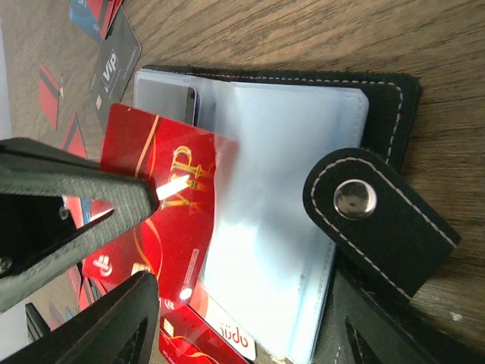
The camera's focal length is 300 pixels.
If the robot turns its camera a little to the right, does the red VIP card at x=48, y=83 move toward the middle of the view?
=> no
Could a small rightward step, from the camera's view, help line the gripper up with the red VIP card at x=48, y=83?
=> no
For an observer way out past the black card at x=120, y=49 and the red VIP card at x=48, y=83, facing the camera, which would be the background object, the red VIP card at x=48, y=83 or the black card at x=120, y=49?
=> the black card
